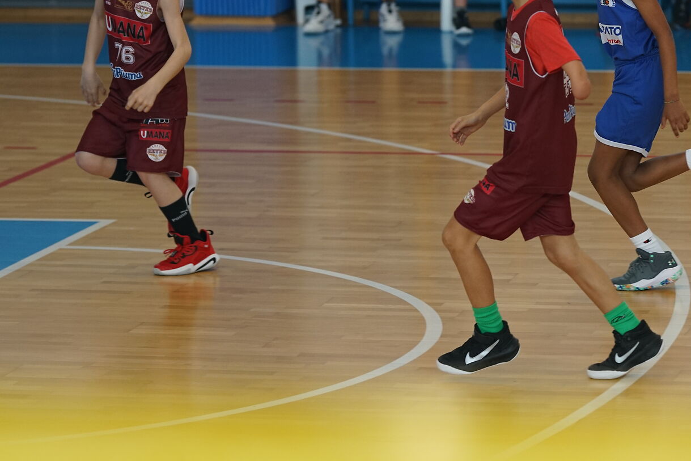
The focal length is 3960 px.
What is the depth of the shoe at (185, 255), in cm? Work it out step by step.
Edges: (155, 264), (216, 264)
Real size across the line of sight ~ 21.6 cm
Size in pixels = 216 - 155 = 61 px
Distance = focal length * real size / size in pixels = 3960 * 21.6 / 61 = 1402.2 cm
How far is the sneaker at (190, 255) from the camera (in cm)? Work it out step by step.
Edges: (154, 265), (216, 264)
Real size across the line of sight ~ 21.8 cm
Size in pixels = sqrt((216 - 154)**2 + (265 - 264)**2) = 62 px
Distance = focal length * real size / size in pixels = 3960 * 21.8 / 62 = 1392.4 cm
